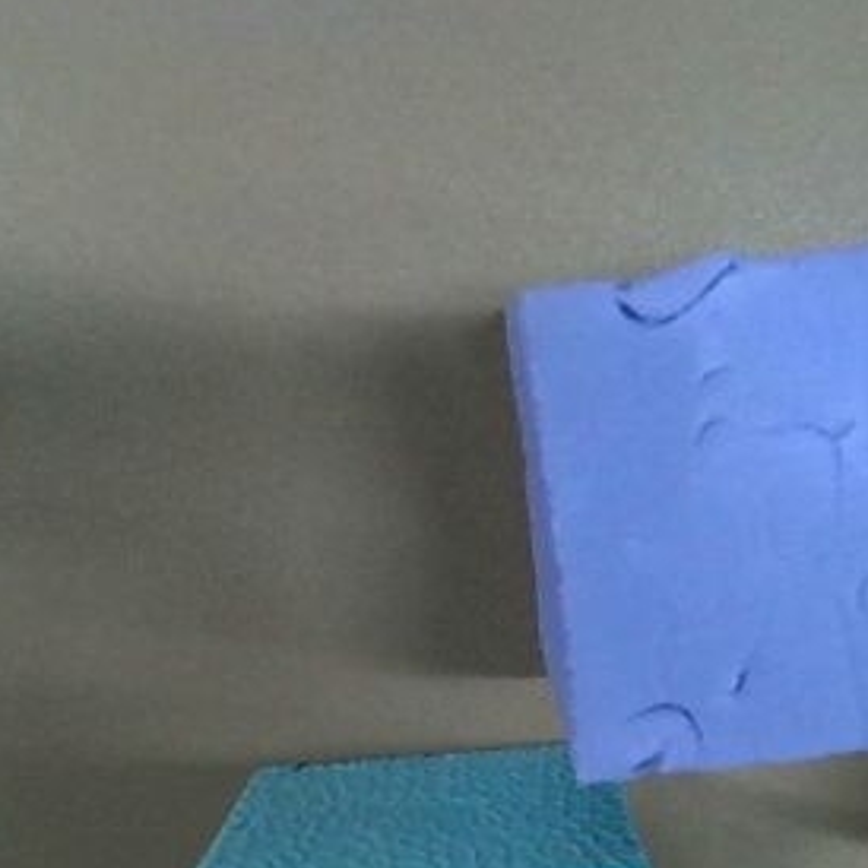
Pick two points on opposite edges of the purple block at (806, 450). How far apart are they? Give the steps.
Physical size ≈ 5.7 cm
Edges: (786, 260), (839, 751)
Size in the image = sqrt((839 - 786)^2 + (751 - 260)^2) = 494 px
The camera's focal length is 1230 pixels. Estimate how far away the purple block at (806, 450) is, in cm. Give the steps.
Depth = focal length * physical size / size in the image = 1230 * 5.7 / 494 = 14.2 cm
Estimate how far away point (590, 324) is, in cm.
13.8
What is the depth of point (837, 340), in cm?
13.8
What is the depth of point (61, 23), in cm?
18.9
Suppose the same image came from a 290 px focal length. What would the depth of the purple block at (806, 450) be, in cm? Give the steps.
Depth = focal length * physical size / size in the image = 290 * 5.7 / 494 = 3.3 cm
